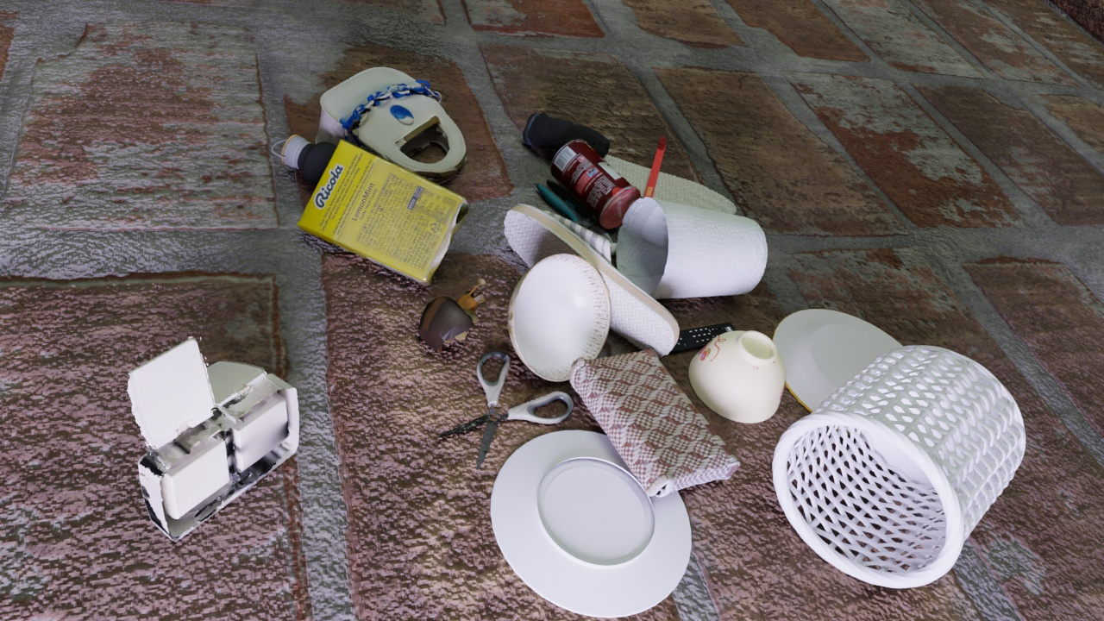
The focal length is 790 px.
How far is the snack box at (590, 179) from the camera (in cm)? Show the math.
Edge pixels: (557, 150), (625, 213)
Physical size across the view: about 13.1 cm
Size in the image = sqrt((625 - 557)^2 + (213 - 150)^2) = 93 px
Depth = focal length * physical size / size in the image = 790 * 13.1 / 93 = 111.3 cm
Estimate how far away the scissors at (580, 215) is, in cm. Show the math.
Edge pixels: (540, 182), (612, 243)
Physical size across the view: about 13.4 cm
Size in the image = sqrt((612 - 540)^2 + (243 - 182)^2) = 94 px
Depth = focal length * physical size / size in the image = 790 * 13.4 / 94 = 112.6 cm
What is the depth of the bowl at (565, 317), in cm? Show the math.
Edge pixels: (558, 254), (558, 381)
Physical size across the view: about 14.8 cm
Size in the image = 381 - 254 = 127 px
Depth = focal length * physical size / size in the image = 790 * 14.8 / 127 = 92.1 cm
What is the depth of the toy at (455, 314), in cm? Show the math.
Edge pixels: (417, 330), (485, 299)
Physical size across the view: about 8.6 cm
Size in the image = sqrt((485 - 417)^2 + (330 - 299)^2) = 75 px
Depth = focal length * physical size / size in the image = 790 * 8.6 / 75 = 90.6 cm
